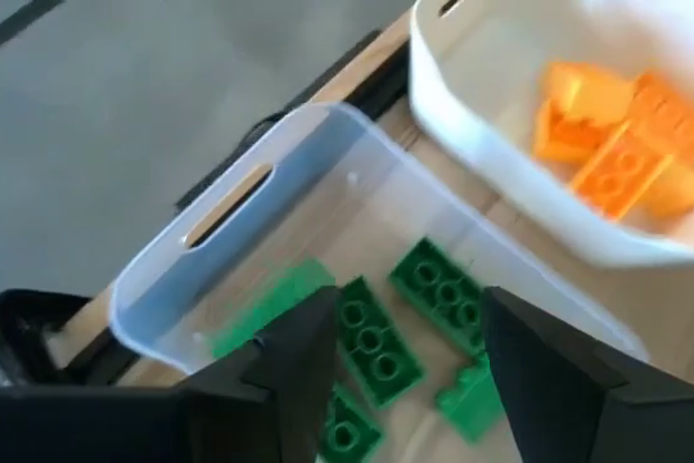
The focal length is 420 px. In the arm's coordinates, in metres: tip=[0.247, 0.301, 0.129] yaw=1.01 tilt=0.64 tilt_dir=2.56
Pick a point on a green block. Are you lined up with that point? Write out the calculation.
Green block: pixel (381, 360)
Spot straight below the gripper: (396, 334)
Error right in the picture ≈ -0.008 m
Error up in the picture ≈ -0.013 m
Picture right, in the arm's axes = (cos(yaw), sin(yaw)) = (cos(1.01), sin(1.01)) = (0.532, 0.847)
Picture up, in the arm's axes = (-sin(yaw), cos(yaw)) = (-0.847, 0.532)
Move = error right × picture right + error up × picture up = -0.008 × (0.532, 0.847) + (-0.013) × (-0.847, 0.532) = (0.007, -0.014) m
Target = tip + move = (0.247, 0.301) + (0.007, -0.014) = (0.254, 0.287) m
Distance to move = √(0.007² + (-0.014)²) = 0.016 m
Lined up (within 0.02 m)? 0.016 < 0.02, so yes
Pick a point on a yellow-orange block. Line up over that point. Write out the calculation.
Yellow-orange block: pixel (589, 91)
Spot straight below the gripper: (396, 334)
Error right in the picture ≈ 0.107 m
Error up in the picture ≈ 0.129 m
Picture right, in the arm's axes = (cos(yaw), sin(yaw)) = (cos(1.01), sin(1.01)) = (0.532, 0.847)
Picture up, in the arm's axes = (-sin(yaw), cos(yaw)) = (-0.847, 0.532)
Move = error right × picture right + error up × picture up = 0.107 × (0.532, 0.847) + 0.129 × (-0.847, 0.532) = (-0.052, 0.159) m
Target = tip + move = (0.247, 0.301) + (-0.052, 0.159) = (0.195, 0.460) m
Distance to move = √((-0.052)² + 0.159²) = 0.167 m
Lined up before the move (within 0.02 m)? 0.167 ≥ 0.02, so no
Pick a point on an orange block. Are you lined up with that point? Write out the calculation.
Orange block: pixel (617, 174)
Spot straight below the gripper: (396, 334)
Error right in the picture ≈ 0.128 m
Error up in the picture ≈ 0.088 m
Picture right, in the arm's axes = (cos(yaw), sin(yaw)) = (cos(1.01), sin(1.01)) = (0.532, 0.847)
Picture up, in the arm's axes = (-sin(yaw), cos(yaw)) = (-0.847, 0.532)
Move = error right × picture right + error up × picture up = 0.128 × (0.532, 0.847) + 0.088 × (-0.847, 0.532) = (-0.006, 0.155) m
Target = tip + move = (0.247, 0.301) + (-0.006, 0.155) = (0.241, 0.456) m
Distance to move = √((-0.006)² + 0.155²) = 0.155 m
Lined up (within 0.02 m)? 0.155 ≥ 0.02, so no
